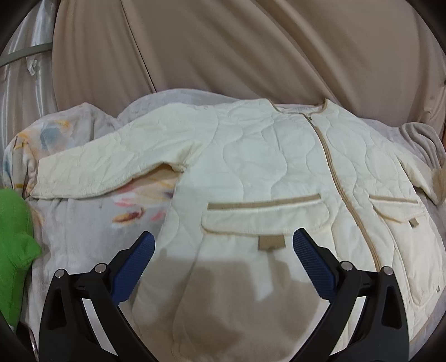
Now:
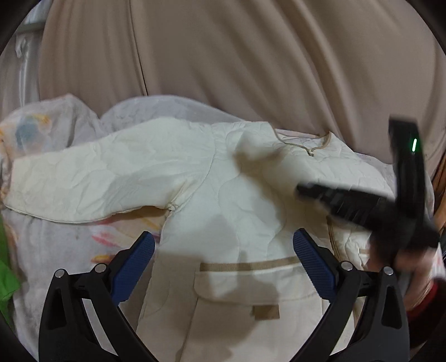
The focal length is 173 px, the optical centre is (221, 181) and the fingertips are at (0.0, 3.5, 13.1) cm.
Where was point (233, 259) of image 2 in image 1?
[238, 199]
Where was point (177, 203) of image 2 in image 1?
[187, 163]
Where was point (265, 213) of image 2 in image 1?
[267, 163]
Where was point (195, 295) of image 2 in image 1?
[203, 229]
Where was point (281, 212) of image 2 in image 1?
[283, 162]
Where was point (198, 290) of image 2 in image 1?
[206, 224]
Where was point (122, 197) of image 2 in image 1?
[140, 163]
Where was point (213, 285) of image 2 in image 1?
[219, 219]
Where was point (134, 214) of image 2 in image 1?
[152, 179]
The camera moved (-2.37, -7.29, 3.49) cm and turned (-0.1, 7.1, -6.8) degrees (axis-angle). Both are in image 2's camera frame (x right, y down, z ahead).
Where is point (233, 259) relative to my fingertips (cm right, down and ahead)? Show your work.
In image 1: (238, 199)
Lens distortion: too large to triangulate
Depth by eye ~ 20.0 cm
Right of the camera ~ 1.4 cm
Down from the camera ~ 9.8 cm
Offset = (right, down, depth) - fingertips = (1.4, 9.8, 20.0) - (0.0, 3.5, 13.1) = (1.4, 6.3, 6.9) cm
Between the fingers? no
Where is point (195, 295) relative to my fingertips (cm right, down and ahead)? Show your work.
In image 1: (203, 229)
Lens distortion: too large to triangulate
Depth by eye ~ 15.6 cm
Right of the camera ~ -2.9 cm
Down from the camera ~ 12.4 cm
Offset = (right, down, depth) - fingertips = (-2.9, 12.4, 15.6) - (0.0, 3.5, 13.1) = (-2.9, 8.9, 2.5) cm
Between the fingers? no
